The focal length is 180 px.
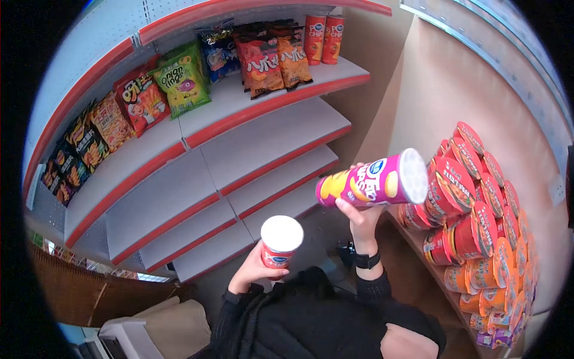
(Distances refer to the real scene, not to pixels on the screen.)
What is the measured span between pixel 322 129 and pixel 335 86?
0.862 feet

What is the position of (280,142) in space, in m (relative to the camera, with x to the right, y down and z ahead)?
(-0.078, -0.180, 0.722)

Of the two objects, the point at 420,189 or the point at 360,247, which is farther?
the point at 360,247

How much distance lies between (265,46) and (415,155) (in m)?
0.416

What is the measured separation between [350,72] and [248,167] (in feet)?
1.729

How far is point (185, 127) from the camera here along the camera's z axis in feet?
1.312

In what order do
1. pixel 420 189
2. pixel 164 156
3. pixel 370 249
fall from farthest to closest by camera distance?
pixel 164 156 → pixel 370 249 → pixel 420 189

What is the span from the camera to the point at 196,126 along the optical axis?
404 mm

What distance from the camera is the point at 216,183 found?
26.06 inches

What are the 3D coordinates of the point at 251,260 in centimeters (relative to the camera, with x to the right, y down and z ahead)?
(-10.4, 15.7, 36.2)

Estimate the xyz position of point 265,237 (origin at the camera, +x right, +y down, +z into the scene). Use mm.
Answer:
(-57, 83, 292)

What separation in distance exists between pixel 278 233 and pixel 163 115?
1.584 feet

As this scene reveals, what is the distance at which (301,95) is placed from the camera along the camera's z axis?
0.489 metres

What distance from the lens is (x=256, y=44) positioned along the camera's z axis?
333mm

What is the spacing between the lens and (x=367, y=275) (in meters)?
0.334

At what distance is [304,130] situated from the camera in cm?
75.2

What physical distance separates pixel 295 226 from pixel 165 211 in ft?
2.131

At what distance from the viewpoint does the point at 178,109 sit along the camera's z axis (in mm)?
389

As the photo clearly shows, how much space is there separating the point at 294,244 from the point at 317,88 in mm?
448

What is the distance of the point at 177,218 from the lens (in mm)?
612

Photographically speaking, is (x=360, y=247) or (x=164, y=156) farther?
(x=164, y=156)

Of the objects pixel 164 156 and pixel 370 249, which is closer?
pixel 370 249

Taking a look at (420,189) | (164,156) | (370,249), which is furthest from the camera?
(164,156)
